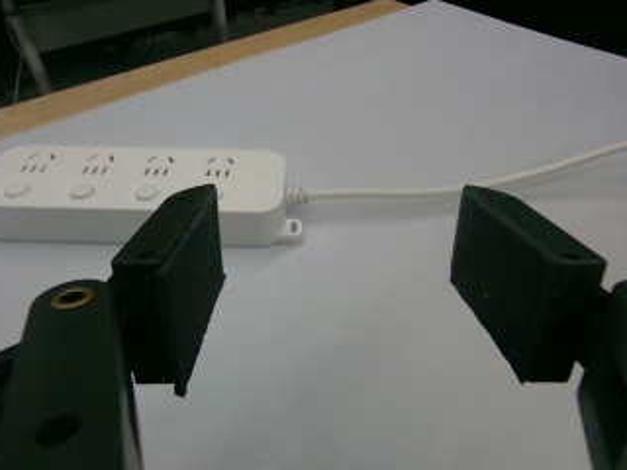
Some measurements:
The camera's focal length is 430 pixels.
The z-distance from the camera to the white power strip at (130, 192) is 27.0 centimeters.
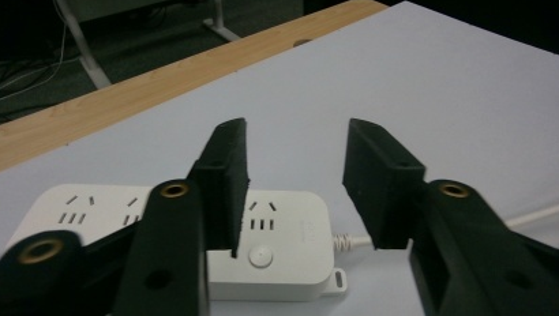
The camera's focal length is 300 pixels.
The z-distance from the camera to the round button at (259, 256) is 18.1 centimeters.
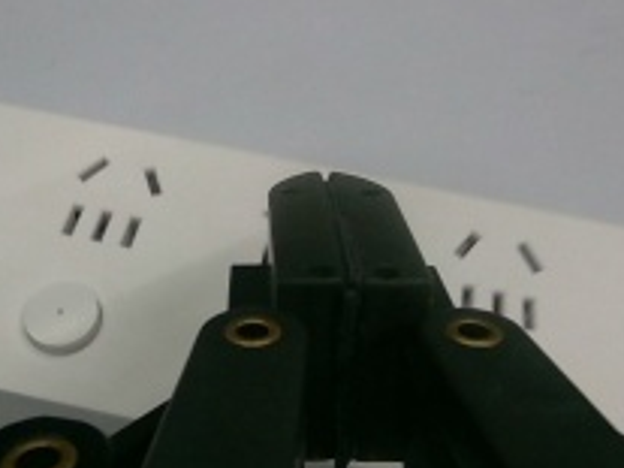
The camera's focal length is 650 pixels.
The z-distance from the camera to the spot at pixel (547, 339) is 13.2 centimeters.
